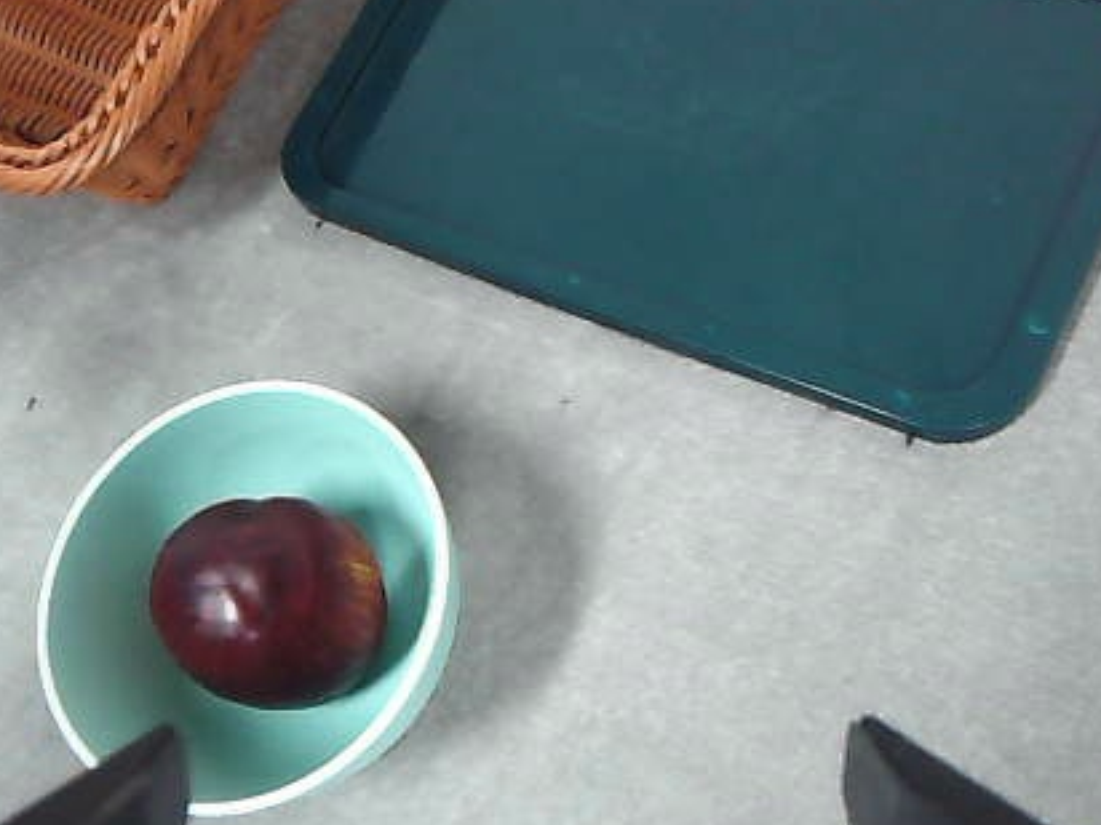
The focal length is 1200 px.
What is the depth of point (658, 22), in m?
0.41
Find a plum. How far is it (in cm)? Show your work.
Position in the image: (268, 599)
Endpoints: (150, 602), (386, 602)
Size in pixels = 386 - 150 = 236 px
Physical size ~ 6.4 cm
Distance from the camera = focal length * physical size / size in pixels = 1200 * 6.4 / 236 = 32.5 cm
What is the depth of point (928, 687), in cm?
31.9
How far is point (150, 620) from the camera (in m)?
0.33
